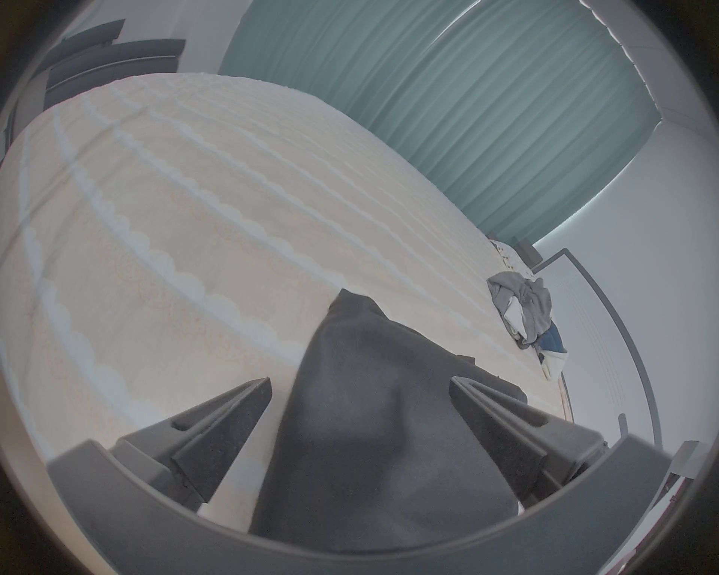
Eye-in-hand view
Give me the depth of the spot at pixel (512, 326). -> 410 millimeters
how far away is the spot at pixel (209, 135) from the camera in this shot -> 185 millimeters
depth from camera for the spot at pixel (330, 353) -> 122 millimeters
am i right that the spot at pixel (403, 276) is further from camera than the spot at pixel (341, 337)
(yes/no) -> yes
What depth would a depth sensor at the camera report for the spot at pixel (358, 136)? -> 669 millimeters
What distance is there between the spot at pixel (341, 337) and the spot at pixel (403, 276)? -> 146 millimeters
How much distance separates the camera from the spot at pixel (271, 437)? -> 86 millimeters
